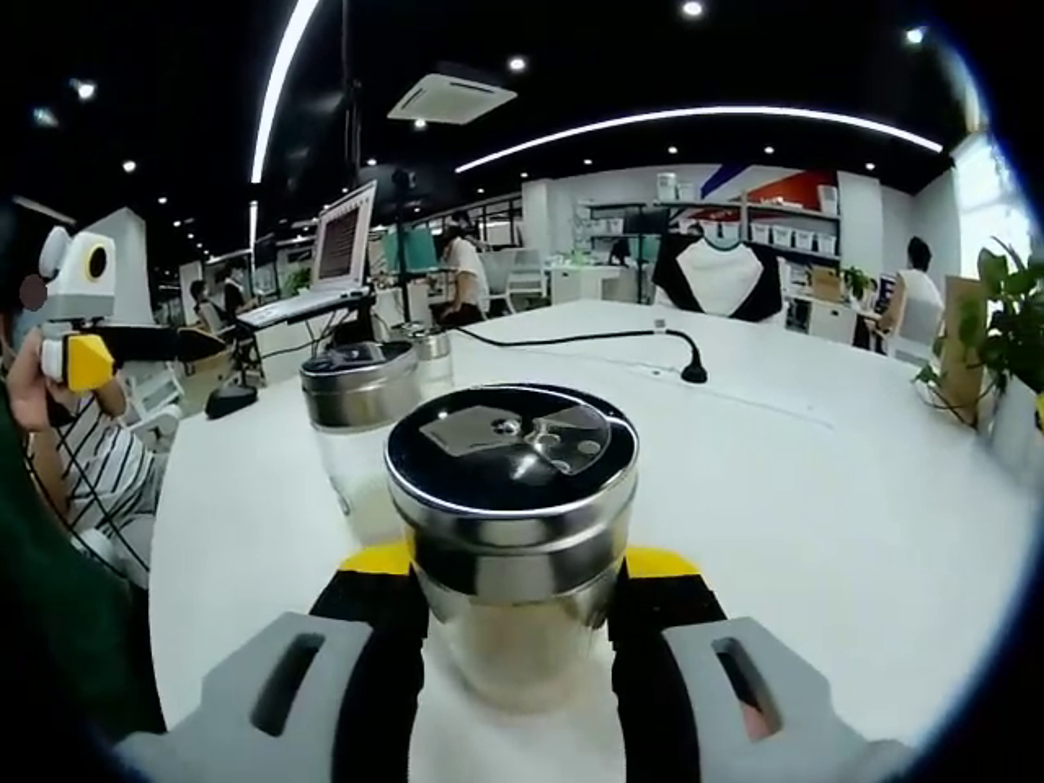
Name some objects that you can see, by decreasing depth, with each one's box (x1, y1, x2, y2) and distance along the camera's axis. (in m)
1. white storage bin: [721, 222, 741, 241], 3.741 m
2. white office chair: [507, 248, 548, 299], 3.423 m
3. white storage bin: [750, 222, 772, 245], 3.357 m
4. white storage bin: [772, 225, 794, 248], 3.128 m
5. white office chair: [481, 250, 517, 315], 2.586 m
6. silver laptop: [238, 181, 377, 330], 0.690 m
7. black power cable: [457, 328, 708, 383], 0.395 m

